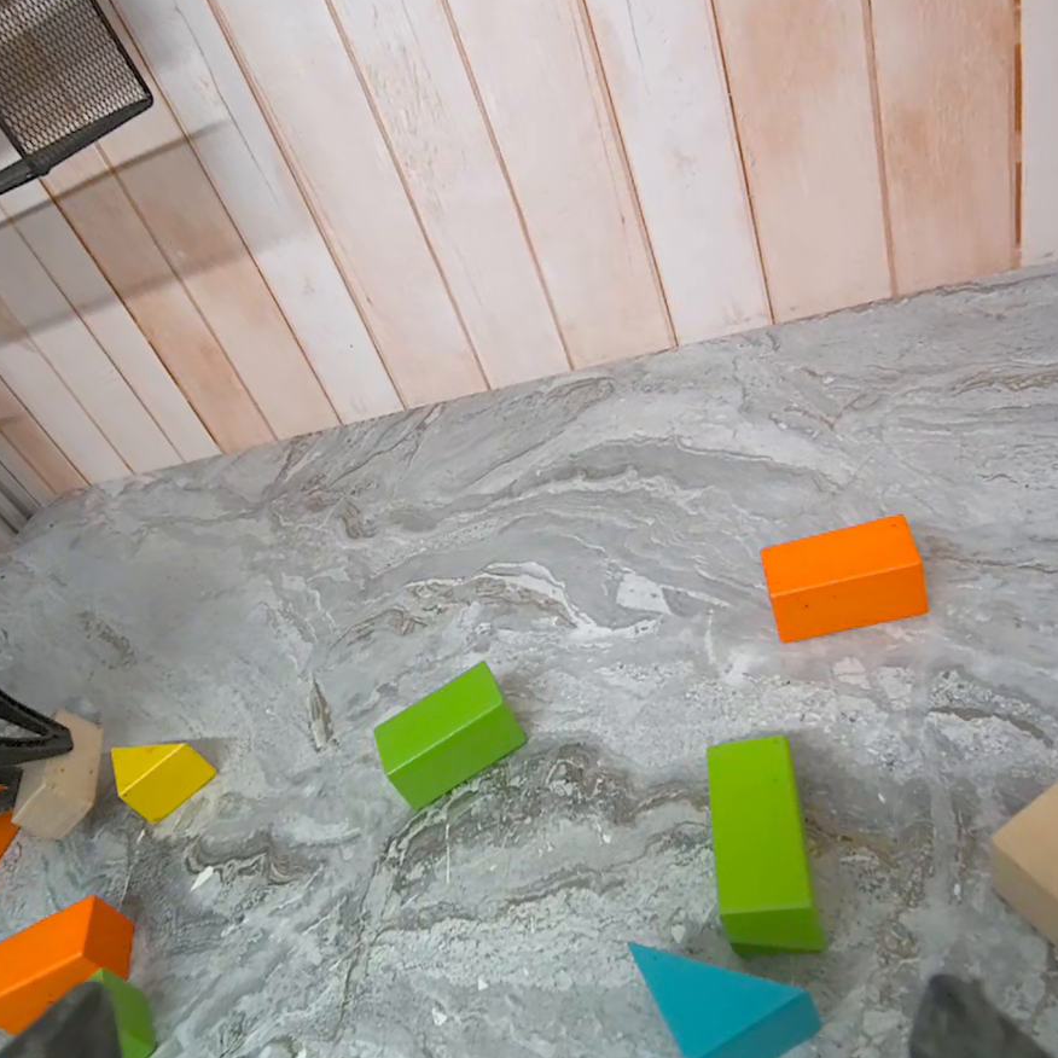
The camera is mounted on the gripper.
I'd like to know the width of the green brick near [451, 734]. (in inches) 1.5 in
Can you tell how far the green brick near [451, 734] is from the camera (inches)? 14.2 in
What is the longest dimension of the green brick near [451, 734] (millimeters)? 59 mm
